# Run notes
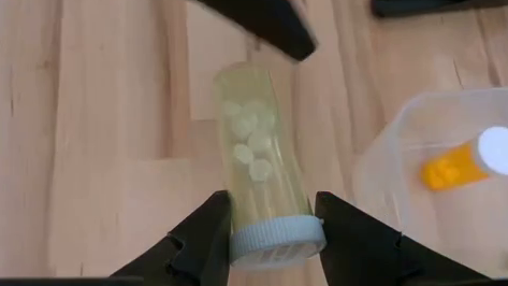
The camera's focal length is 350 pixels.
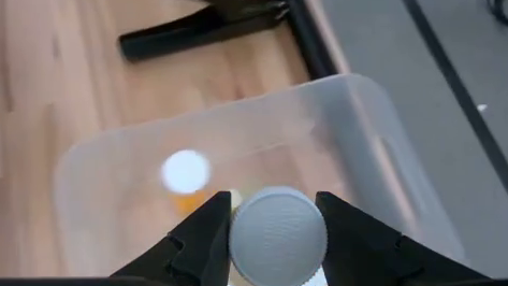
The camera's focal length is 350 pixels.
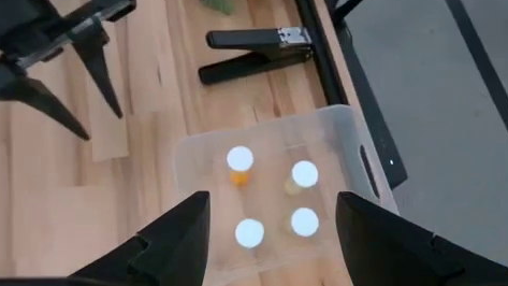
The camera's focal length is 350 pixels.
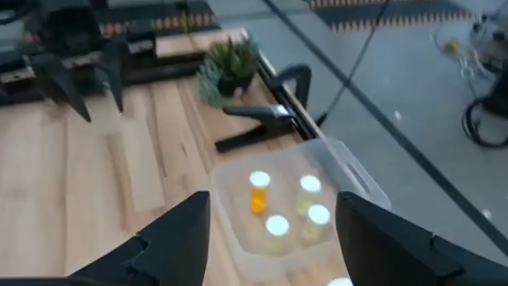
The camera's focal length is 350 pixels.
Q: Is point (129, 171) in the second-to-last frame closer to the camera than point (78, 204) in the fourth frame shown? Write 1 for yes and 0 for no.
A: 1
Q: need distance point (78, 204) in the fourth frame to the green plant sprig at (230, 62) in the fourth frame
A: Around 33.6 cm
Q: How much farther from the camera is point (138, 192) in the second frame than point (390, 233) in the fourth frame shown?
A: 17.7 cm
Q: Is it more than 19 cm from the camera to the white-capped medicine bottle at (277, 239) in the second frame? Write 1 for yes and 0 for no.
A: 0
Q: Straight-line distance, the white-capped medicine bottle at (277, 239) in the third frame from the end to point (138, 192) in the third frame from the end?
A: Around 19.1 cm
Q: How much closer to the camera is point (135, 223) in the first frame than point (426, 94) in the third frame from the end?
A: 112.6 cm
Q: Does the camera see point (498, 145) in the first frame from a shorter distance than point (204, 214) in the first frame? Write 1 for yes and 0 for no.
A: 0
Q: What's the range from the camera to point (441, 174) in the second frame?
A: Around 123.3 cm
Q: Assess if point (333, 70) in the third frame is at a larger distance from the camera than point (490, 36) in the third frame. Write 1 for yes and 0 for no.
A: 0
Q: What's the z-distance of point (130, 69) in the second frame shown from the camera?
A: Around 28.7 cm
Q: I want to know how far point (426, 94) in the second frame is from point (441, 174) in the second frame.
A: Around 31.9 cm
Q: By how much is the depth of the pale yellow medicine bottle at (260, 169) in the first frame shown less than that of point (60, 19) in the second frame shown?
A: 19.2 cm
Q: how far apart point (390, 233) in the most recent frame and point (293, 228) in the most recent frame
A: Around 41.5 cm
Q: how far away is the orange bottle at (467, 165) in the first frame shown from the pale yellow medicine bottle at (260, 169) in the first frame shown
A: Around 14.5 cm
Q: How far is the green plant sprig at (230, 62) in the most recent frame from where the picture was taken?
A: Around 61.8 cm
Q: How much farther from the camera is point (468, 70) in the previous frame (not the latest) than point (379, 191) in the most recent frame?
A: 100.4 cm
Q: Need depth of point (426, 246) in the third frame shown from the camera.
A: Around 7.0 cm
